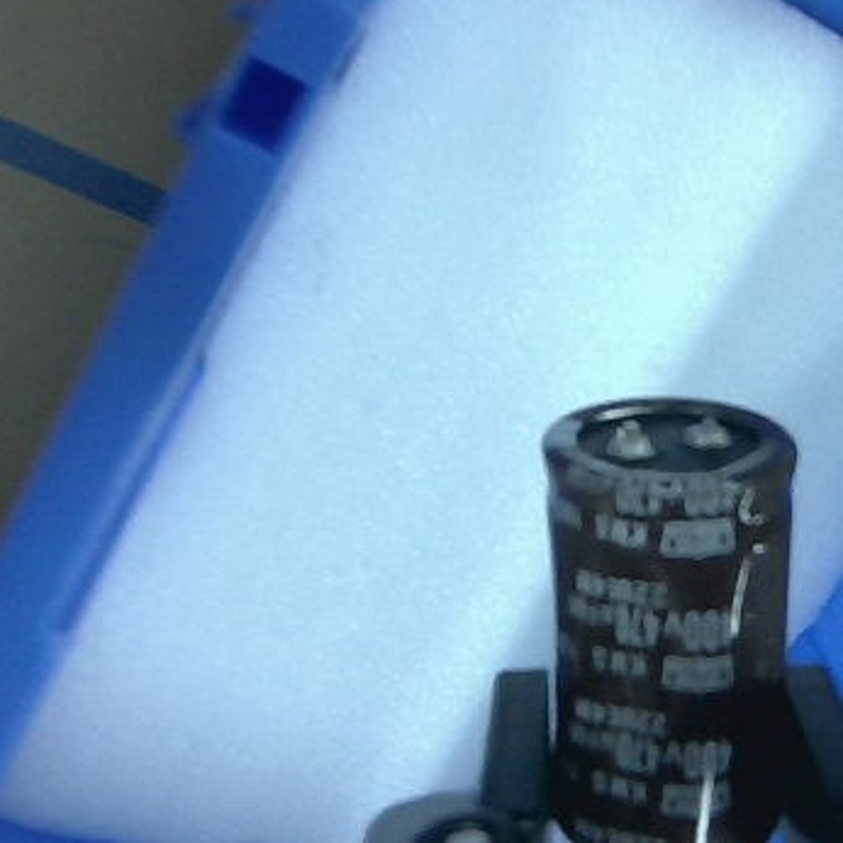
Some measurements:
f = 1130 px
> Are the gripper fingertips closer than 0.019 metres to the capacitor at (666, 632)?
no
